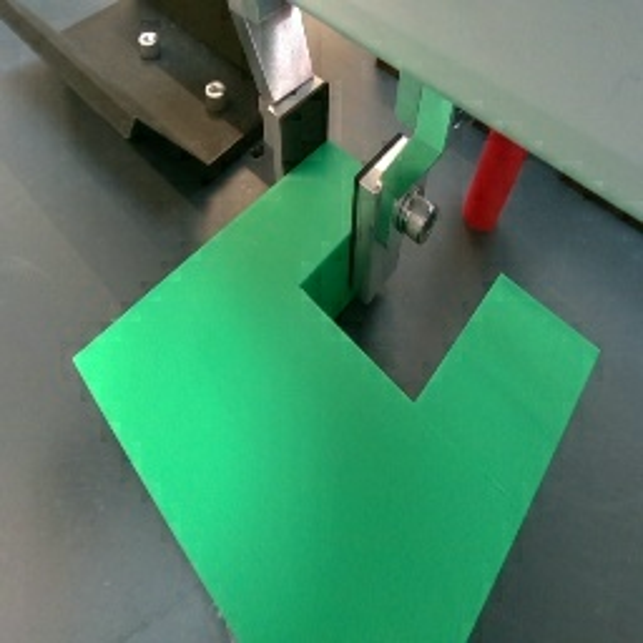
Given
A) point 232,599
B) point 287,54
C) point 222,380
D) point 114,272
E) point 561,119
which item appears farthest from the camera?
point 114,272

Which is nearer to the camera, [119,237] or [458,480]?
[458,480]

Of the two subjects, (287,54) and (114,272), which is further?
(114,272)

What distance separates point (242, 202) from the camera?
170mm

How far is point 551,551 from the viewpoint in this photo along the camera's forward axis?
0.114 m

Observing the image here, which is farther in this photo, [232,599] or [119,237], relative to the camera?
[119,237]

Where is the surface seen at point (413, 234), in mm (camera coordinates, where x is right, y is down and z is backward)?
(31, -21, -125)

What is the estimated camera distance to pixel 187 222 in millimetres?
163

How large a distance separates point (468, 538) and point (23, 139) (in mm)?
219

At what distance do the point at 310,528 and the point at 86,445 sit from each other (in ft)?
0.254

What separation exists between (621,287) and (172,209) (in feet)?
0.617

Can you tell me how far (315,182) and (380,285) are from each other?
0.121 ft

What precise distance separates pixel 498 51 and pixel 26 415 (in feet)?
0.488

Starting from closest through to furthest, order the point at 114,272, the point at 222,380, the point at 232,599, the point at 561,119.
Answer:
the point at 561,119 < the point at 232,599 < the point at 222,380 < the point at 114,272

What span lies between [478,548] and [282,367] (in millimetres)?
58

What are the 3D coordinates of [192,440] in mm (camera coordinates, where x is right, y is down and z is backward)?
(-31, 23, -99)

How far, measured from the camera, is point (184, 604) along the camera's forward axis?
105 mm

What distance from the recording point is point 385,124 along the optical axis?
7.77 inches

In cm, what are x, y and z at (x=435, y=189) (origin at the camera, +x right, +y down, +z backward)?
(5.5, -4.5, -17.8)

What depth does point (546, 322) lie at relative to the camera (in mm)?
114

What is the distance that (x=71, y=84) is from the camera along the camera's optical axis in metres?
0.143

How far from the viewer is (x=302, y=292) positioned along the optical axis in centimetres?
12.0

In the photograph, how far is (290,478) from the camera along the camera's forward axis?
95 mm
